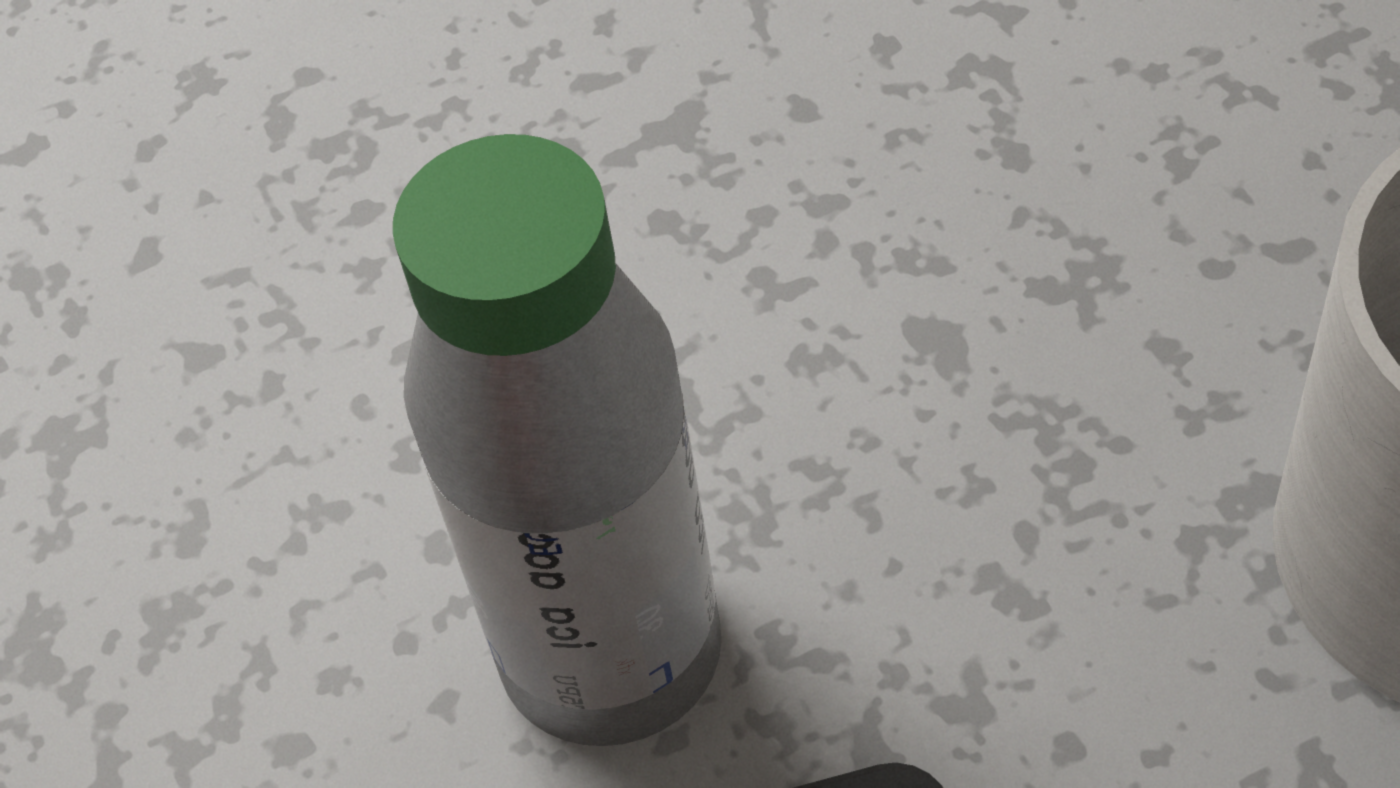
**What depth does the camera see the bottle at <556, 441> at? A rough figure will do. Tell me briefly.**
Its depth is about 32 centimeters.

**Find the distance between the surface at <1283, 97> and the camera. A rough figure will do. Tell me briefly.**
The camera is 47 centimeters from the surface at <1283, 97>.

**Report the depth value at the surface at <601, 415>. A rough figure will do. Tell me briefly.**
Roughly 32 centimeters from the viewpoint.

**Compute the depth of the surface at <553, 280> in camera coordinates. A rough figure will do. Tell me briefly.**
It's about 29 centimeters away.

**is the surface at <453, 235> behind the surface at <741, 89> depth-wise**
nope

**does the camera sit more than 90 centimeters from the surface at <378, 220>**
nope

